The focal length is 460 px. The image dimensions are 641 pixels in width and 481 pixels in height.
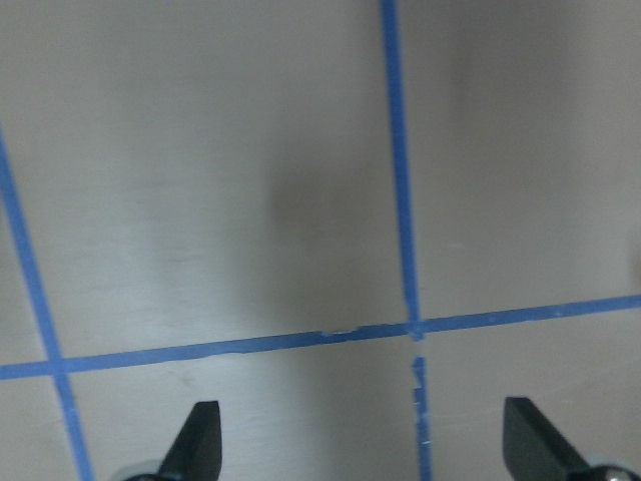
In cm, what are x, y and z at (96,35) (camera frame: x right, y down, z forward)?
(-13.0, -11.9, 26.5)

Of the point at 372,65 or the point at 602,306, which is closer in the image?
the point at 372,65

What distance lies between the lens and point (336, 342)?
1.052 feet

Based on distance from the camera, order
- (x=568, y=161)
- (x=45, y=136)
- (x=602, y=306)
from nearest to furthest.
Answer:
(x=45, y=136), (x=568, y=161), (x=602, y=306)

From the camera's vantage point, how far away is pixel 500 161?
30.4 cm

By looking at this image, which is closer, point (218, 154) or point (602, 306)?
point (218, 154)

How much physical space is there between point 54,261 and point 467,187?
10.54 inches

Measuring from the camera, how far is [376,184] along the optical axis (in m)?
0.30

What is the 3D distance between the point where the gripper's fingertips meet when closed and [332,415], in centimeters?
18.5

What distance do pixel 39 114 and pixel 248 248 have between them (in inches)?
5.71

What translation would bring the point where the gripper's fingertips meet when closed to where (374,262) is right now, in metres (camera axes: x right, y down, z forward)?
(0.022, -0.044, 0.150)

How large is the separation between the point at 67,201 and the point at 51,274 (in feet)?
0.16

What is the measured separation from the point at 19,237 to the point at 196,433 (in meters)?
0.23

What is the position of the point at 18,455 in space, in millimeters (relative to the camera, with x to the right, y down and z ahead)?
(-210, 147, 318)

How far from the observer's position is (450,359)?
1.089 feet

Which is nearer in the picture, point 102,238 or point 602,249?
point 102,238

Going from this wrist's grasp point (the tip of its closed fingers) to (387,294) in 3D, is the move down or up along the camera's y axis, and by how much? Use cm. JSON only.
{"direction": "up", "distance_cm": 2.2}

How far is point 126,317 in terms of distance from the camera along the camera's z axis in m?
0.30

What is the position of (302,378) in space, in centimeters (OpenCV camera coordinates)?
(-1.4, 9.5, 32.4)

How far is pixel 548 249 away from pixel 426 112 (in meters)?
0.13

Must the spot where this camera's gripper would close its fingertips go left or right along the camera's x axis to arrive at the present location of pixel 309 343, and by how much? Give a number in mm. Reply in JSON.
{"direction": "left", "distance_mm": 21}

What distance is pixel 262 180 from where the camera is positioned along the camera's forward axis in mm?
292

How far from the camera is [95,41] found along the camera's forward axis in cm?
26.6

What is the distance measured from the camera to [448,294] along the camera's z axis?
0.32m

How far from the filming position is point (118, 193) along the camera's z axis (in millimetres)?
286

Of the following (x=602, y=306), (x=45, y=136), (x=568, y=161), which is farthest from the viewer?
(x=602, y=306)

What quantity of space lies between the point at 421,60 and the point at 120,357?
272 millimetres
